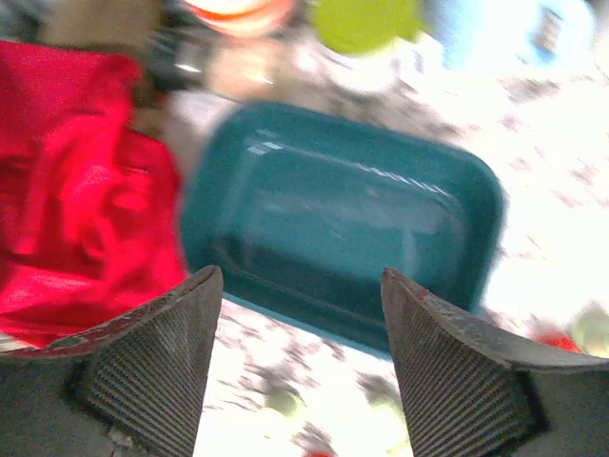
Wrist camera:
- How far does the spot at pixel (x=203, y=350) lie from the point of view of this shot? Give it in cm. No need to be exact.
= 12
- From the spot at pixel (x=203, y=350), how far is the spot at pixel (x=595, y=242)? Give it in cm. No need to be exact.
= 33
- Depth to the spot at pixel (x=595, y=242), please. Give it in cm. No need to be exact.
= 31
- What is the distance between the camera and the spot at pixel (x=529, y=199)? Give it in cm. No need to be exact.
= 32
